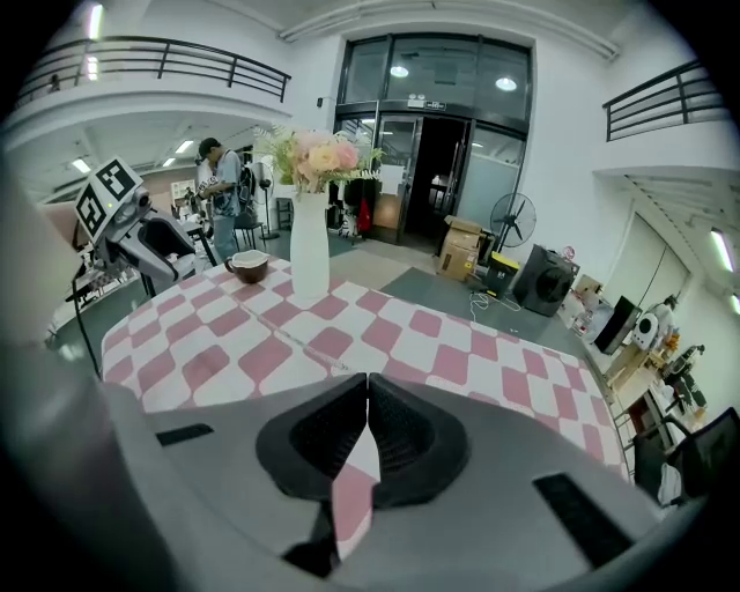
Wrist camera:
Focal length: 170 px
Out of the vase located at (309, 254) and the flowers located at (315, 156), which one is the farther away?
The vase
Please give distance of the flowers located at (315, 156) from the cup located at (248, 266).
Approximately 33 cm
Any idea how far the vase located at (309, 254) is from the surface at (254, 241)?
Approximately 326 cm
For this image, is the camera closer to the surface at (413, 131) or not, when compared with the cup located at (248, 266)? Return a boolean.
False
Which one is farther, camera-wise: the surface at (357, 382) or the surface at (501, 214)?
The surface at (501, 214)
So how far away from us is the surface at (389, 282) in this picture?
Approximately 211 cm
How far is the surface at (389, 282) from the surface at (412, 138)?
Approximately 255 cm
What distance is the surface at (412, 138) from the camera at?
Approximately 239 cm
